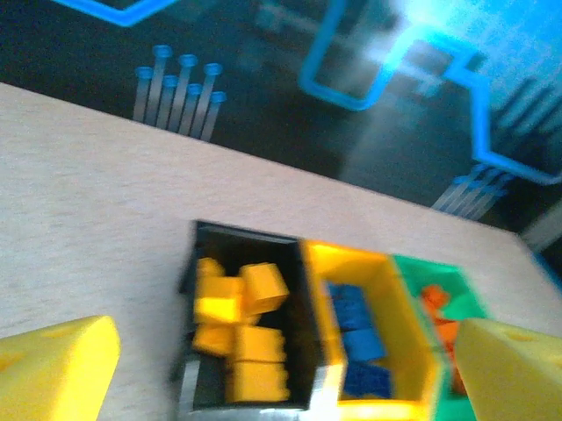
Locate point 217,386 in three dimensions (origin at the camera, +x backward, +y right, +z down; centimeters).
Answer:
(-30.6, -5.7, 15.9)

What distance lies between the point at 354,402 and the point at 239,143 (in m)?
0.437

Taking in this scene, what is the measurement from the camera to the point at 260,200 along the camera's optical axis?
530mm

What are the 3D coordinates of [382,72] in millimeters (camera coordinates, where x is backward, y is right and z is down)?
(-535, 160, -217)

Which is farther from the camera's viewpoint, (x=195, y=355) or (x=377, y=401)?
(x=377, y=401)

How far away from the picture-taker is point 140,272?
363 mm

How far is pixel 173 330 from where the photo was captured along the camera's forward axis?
332mm

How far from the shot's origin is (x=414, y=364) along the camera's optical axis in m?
0.342

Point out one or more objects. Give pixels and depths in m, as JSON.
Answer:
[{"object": "yellow legos", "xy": [240, 334], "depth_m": 0.316}]

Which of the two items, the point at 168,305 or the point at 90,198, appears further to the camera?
the point at 90,198

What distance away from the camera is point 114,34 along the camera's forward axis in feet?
1.545

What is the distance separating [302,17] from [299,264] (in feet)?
1.136

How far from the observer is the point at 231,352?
0.319m

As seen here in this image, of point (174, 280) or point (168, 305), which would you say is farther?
point (174, 280)

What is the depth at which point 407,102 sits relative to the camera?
1.874ft

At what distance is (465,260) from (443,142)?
0.738 feet

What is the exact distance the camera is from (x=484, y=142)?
0.637 metres

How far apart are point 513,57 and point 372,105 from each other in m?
0.226
